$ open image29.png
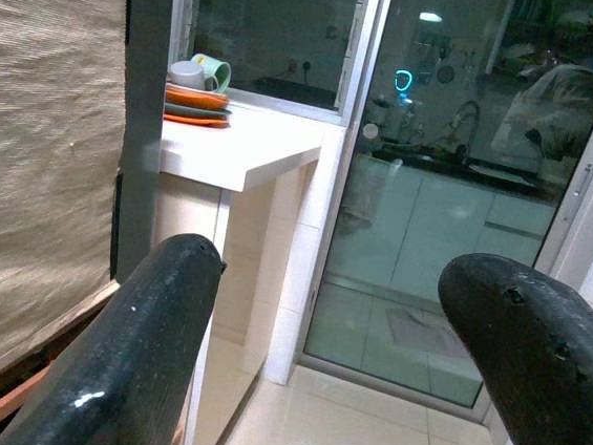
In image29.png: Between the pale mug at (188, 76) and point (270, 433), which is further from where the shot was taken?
point (270, 433)
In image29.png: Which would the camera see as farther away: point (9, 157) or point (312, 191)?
point (312, 191)
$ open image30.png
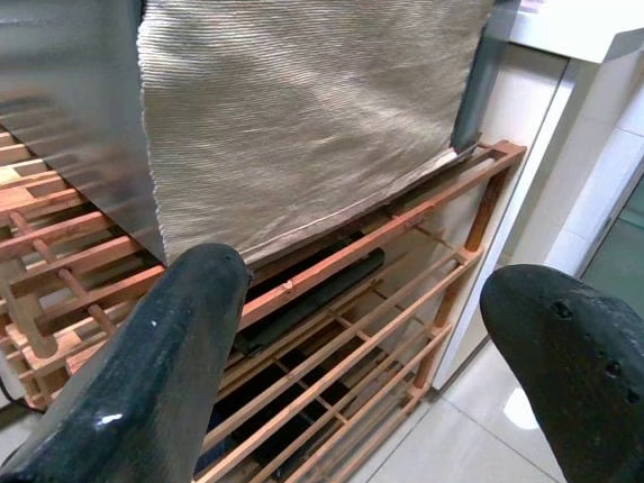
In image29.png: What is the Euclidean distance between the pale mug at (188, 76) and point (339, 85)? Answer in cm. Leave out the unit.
37.2
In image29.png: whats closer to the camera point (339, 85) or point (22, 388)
point (22, 388)
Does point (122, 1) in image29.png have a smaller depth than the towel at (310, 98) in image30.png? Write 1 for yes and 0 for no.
0
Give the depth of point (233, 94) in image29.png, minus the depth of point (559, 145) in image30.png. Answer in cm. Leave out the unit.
45.2
